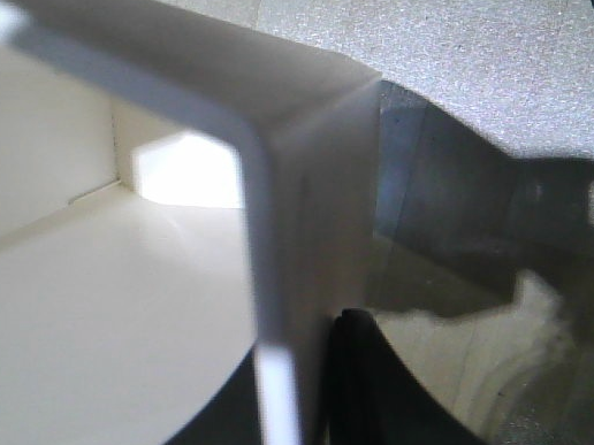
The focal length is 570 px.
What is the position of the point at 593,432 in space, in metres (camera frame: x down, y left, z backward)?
(0.240, -0.337, -0.653)

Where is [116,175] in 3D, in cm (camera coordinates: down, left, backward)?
(-4.6, 17.4, -56.1)

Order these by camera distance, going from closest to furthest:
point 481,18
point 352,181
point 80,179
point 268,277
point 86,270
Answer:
point 268,277, point 352,181, point 86,270, point 80,179, point 481,18

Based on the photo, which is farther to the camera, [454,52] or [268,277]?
[454,52]

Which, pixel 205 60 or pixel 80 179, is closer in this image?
pixel 205 60

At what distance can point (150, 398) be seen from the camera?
0.272 meters

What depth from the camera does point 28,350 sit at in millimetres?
301

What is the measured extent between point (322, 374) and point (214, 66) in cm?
6.1

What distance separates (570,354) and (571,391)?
0.138 feet

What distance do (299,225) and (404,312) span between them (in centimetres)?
63.7

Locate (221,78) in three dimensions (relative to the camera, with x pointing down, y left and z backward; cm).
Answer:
(-2.0, 1.0, -8.0)

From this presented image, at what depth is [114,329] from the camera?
328mm

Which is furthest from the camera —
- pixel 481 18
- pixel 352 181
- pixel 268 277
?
pixel 481 18

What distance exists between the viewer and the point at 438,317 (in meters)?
0.686

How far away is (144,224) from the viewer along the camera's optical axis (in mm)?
484

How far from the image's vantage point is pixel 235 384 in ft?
0.287

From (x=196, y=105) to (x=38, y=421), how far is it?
0.232 m

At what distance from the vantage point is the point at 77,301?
358 mm

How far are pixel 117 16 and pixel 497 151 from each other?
0.613 meters

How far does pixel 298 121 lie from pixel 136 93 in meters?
0.021

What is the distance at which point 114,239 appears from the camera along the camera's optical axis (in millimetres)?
450

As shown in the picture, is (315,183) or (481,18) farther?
(481,18)

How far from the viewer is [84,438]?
24.9 cm
